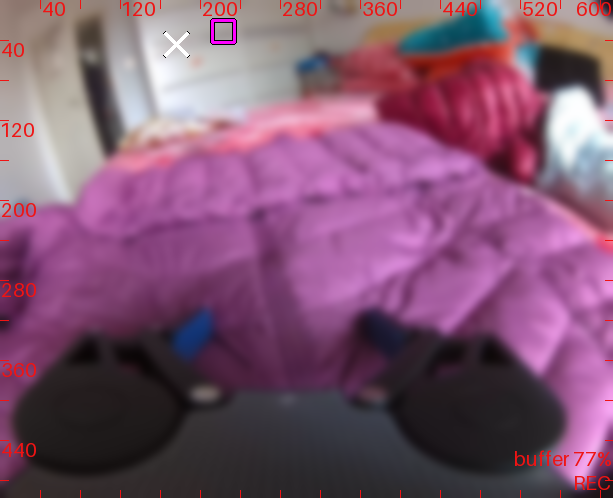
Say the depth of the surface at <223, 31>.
About 182.4 cm
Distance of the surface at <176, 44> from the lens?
About 170.7 cm
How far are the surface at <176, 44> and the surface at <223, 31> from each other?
About 41.3 cm
